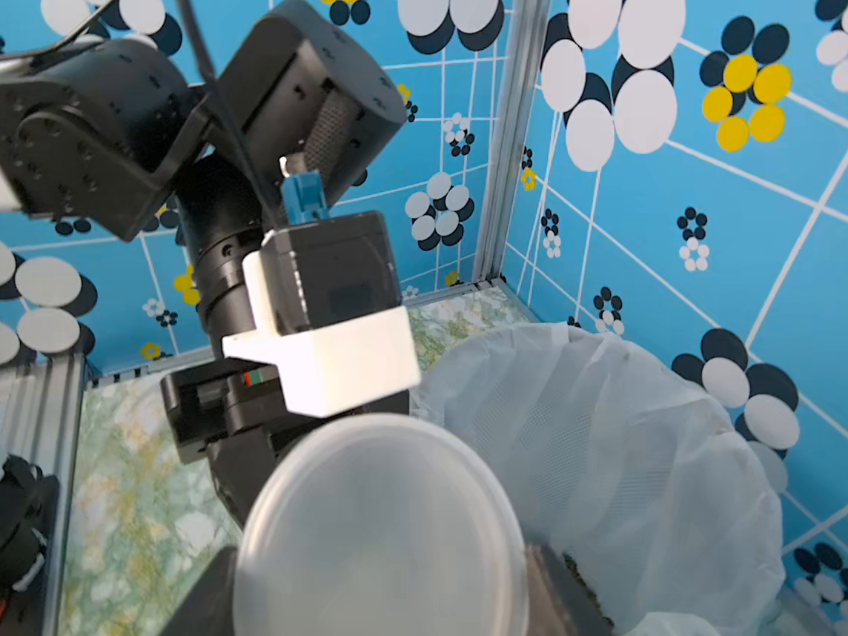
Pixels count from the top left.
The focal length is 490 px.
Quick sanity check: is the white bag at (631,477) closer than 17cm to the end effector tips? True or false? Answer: False.
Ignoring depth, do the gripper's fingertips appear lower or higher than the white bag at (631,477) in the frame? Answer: Lower.
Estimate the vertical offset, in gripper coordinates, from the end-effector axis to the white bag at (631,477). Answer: Down by 23.1cm.
